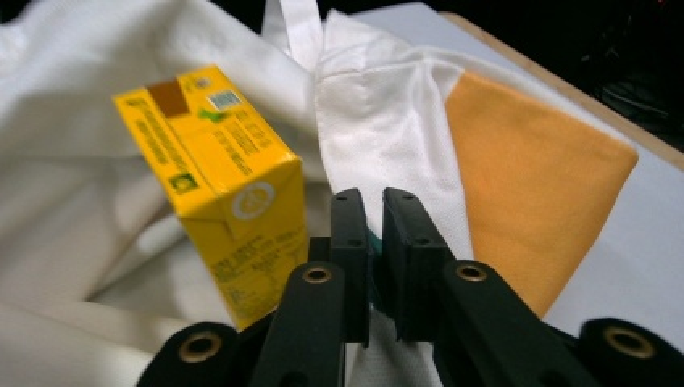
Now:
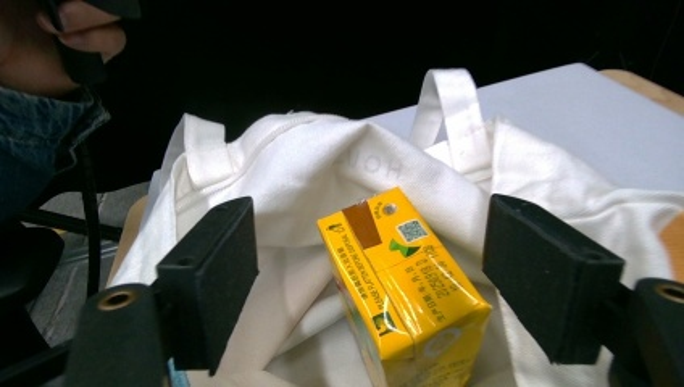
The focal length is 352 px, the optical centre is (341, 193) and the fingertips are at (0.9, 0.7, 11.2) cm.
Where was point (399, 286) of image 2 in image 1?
[204, 149]
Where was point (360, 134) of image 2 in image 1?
[176, 5]
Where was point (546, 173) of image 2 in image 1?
[366, 39]
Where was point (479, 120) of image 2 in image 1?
[319, 28]
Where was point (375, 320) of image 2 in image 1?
[173, 181]
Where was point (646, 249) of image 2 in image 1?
[435, 99]
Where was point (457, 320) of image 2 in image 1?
[265, 172]
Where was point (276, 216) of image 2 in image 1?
[74, 102]
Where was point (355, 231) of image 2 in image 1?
[160, 104]
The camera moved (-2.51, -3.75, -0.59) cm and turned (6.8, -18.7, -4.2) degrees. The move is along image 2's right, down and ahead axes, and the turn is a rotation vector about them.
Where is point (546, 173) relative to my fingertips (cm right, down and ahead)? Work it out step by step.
Same point in image 1: (366, 39)
Lens distortion: small
With the camera's turn undone = (366, 39) rotated by (-6.8, 18.7, 4.2) degrees = (495, 83)
Disparity in y = 83 − 173 = -90 px
Pixels from centre = 83 − 193 = -110 px
Depth = (focal length × move down − pixels from centre × move ahead) ÷ disparity = (352 × (-3.75) − (-110) × (-0.59)) ÷ (-90) = (-1320 − 64.9) ÷ (-90) = -1384.9 ÷ (-90) = 15.4 cm
Right of the camera = (x − centre x) × depth ÷ focal length = (546 − 341) × 15.4 ÷ 352 = 9.0 cm
Down from the camera = (y − centre y) × depth ÷ focal length = (173 − 193) × 15.4 ÷ 352 = -0.9 cm
Offset = (right, down, depth) − fingertips = (9.0, -0.9, 15.4) − (0.9, 0.7, 11.2) = (8.1, -1.6, 4.2) cm
Is that point where the fingertips would close? no
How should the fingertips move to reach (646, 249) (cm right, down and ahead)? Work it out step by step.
Same point in image 1: (435, 99)
Lens distortion: small
With the camera's turn undone = (435, 99) rotated by (-6.8, 18.7, 4.2) degrees = (577, 144)
Disparity in y = 144 − 249 = -105 px
Pixels from centre = 144 − 193 = -49 px
Depth = (focal length × move down − pixels from centre × move ahead) ÷ disparity = (352 × (-3.75) − (-49) × (-0.59)) ÷ (-105) = (-1320 − 28.91) ÷ (-105) = -1348.91 ÷ (-105) = 12.8 cm
Right of the camera = (x − centre x) × depth ÷ focal length = (646 − 341) × 12.8 ÷ 352 = 11.1 cm
Down from the camera = (y − centre y) × depth ÷ focal length = (249 − 193) × 12.8 ÷ 352 = 2.0 cm
Offset = (right, down, depth) − fingertips = (11.1, 2.0, 12.8) − (0.9, 0.7, 11.2) = (10.2, 1.3, 1.6) cm
Is that point where the fingertips would close? no
